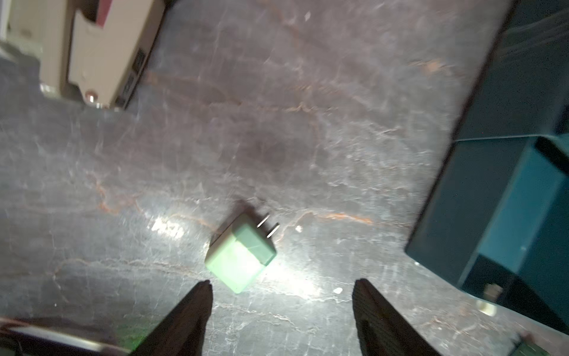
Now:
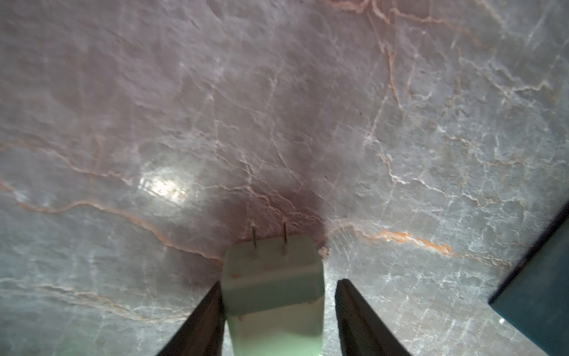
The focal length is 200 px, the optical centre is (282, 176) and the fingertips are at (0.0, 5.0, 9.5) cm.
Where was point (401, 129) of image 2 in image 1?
[328, 159]
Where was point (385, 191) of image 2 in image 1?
[326, 191]
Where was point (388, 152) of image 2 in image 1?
[324, 171]
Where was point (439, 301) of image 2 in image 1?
[373, 253]
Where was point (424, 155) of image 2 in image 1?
[343, 170]
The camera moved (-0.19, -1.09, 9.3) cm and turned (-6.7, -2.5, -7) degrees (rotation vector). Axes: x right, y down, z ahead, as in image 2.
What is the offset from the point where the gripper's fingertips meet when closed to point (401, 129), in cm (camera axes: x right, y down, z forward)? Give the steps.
In image 1: (328, 159)
Lens distortion: small
Corrected for the turn = (328, 159) rotated by (6.7, 2.5, 7) degrees = (341, 141)
Parallax in x = 341 - 401 = -60 px
Pixels from centre = 341 - 282 = 59 px
Depth = (focal length * move right - pixels from centre * move ahead) / parallax = (200 * (-0.19) - 59 * 9.3) / (-60) = (-38 - 548.7) / (-60) = -586.7 / (-60) = 9.8 cm
Right of the camera ≈ 5.8 cm
Down from the camera ≈ -2.1 cm
Offset = (right, down, depth) - fingertips = (5.8, -2.1, 9.8) - (0.0, 5.0, 9.5) = (5.8, -7.1, 0.3) cm
Is that point where the fingertips would close? no
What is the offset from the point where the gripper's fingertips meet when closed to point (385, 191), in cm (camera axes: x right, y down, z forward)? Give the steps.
In image 1: (326, 191)
Lens distortion: small
Corrected for the turn = (326, 191) rotated by (6.7, 2.5, 7) degrees = (334, 173)
Parallax in x = 334 - 385 = -51 px
Pixels from centre = 334 - 282 = 52 px
Depth = (focal length * move right - pixels from centre * move ahead) / parallax = (200 * (-0.19) - 52 * 9.3) / (-51) = (-38 - 483.6) / (-51) = -521.6 / (-51) = 10.2 cm
Right of the camera = (x - centre x) * depth / focal length = (385 - 282) * 10.2 / 200 = 5.3 cm
Down from the camera = (y - centre y) * depth / focal length = (191 - 176) * 10.2 / 200 = 0.8 cm
Offset = (right, down, depth) - fingertips = (5.3, 0.8, 10.2) - (0.0, 5.0, 9.5) = (5.3, -4.2, 0.7) cm
Is that point where the fingertips would close? no
